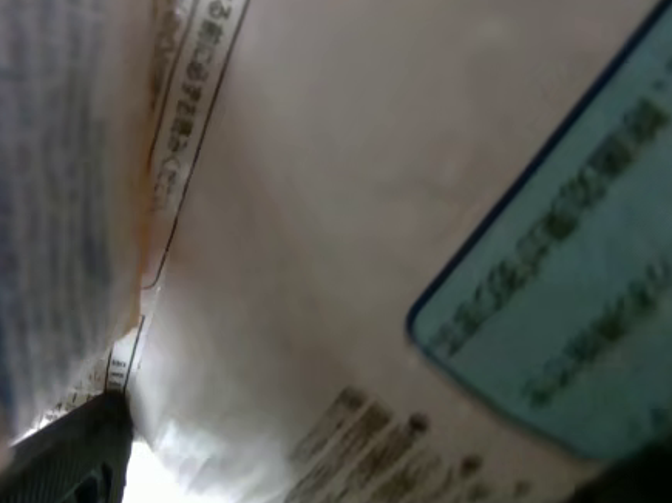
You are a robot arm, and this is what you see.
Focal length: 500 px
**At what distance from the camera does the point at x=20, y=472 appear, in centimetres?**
6.7 centimetres

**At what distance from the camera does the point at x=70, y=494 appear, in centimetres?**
7.9 centimetres

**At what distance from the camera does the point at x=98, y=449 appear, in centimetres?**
8.5 centimetres

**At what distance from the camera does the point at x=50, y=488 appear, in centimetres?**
7.3 centimetres

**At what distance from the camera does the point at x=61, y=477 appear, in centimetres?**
7.6 centimetres

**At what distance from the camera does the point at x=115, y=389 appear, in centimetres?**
9.4 centimetres

